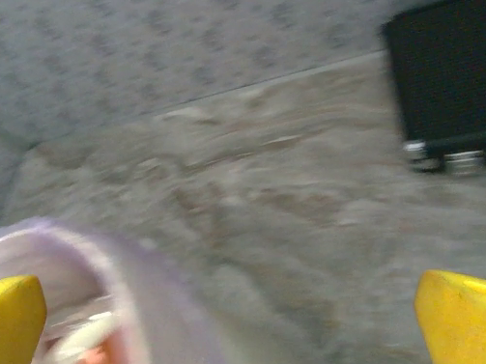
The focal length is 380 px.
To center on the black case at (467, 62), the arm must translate right.
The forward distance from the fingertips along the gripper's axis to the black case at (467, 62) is 332 millimeters.
